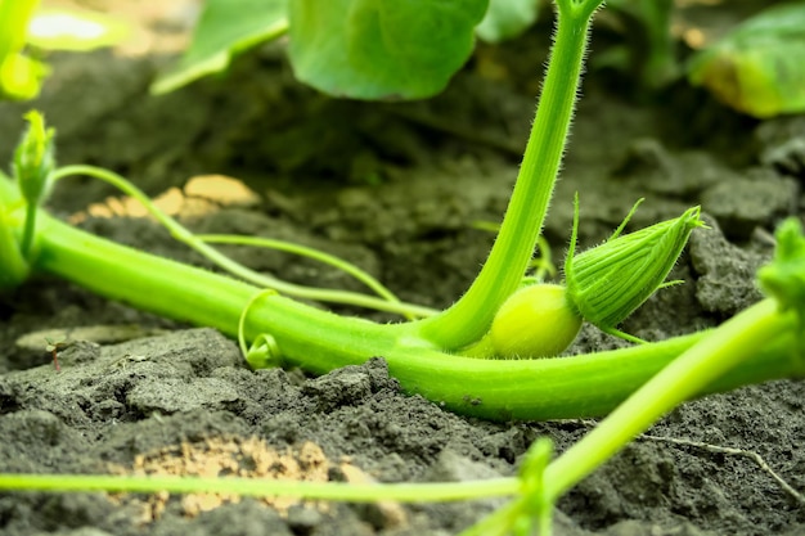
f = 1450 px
How far from the camera would you say the young green pumpkin is? Use millimetres. Leave out the unit.
392
Estimate the camera's range to the spot at (x=358, y=210). Use millimetres. Leave out the unit.
576
Work out how far the green stalk at (x=376, y=339) is from the young green pumpkin at (x=592, y=288). Use millimetres. Leave out the unit.
68
Along the viewing direction, how far away is the green shoot at (x=246, y=271)? Use millimetres. Leave out the unit.
497
From where this photo was taken, how far away is the small round fruit? Use millimetres. Leave out the unit.
400
What is the distance between the small round fruit at (x=535, y=323) and the green shoot at (x=246, y=271), measured point to point? Use millimetres. Leave out the unit.
133
Say how far the spot at (x=765, y=109) is from the spot at (x=358, y=210). Use millimetres. Leave out the unit.
175
So how far away from us is the green stalk at (x=376, y=339) in this picture? Use millimetres. Leave out the unit.
422
